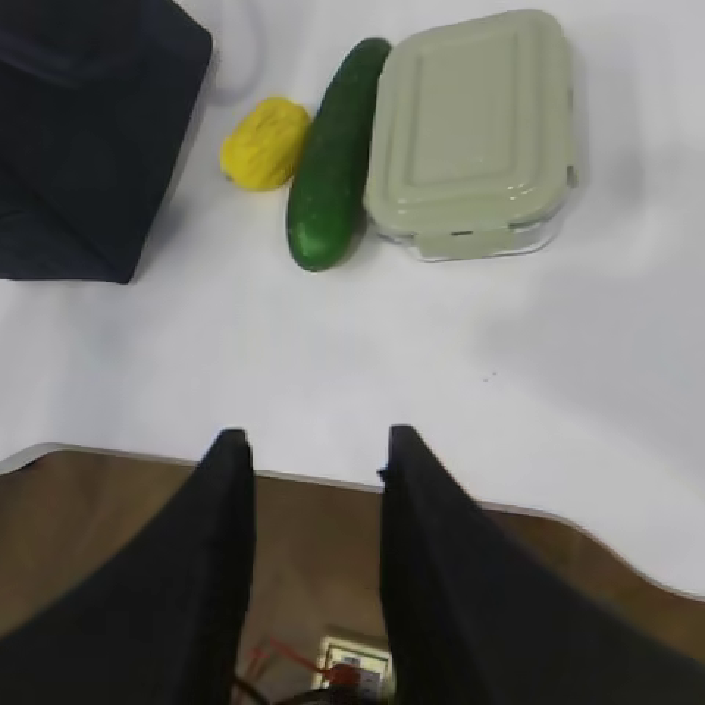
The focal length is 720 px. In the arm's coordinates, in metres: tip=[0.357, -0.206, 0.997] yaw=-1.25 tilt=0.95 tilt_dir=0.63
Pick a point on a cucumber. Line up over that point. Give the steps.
Cucumber: pixel (335, 153)
Where the gripper would land: (524, 604)
Offset right in the picture ≈ -0.069 m
Offset up in the picture ≈ 0.253 m
Picture right, in the arm's axes = (cos(yaw), sin(yaw)) = (cos(-1.25), sin(-1.25)) = (0.315, -0.949)
Picture up, in the arm's axes = (-sin(yaw), cos(yaw)) = (0.949, 0.315)
Move = offset right · picture right + offset up · picture up = -0.069 · (0.315, -0.949) + 0.253 · (0.949, 0.315) = (0.218, 0.145) m
Target = tip + move = (0.357, -0.206) + (0.218, 0.145) = (0.575, -0.061) m
Length of the move = √(0.218² + 0.145²) = 0.262 m
Lined up to begin with (within 0.02 m)? 0.262 ≥ 0.02, so no
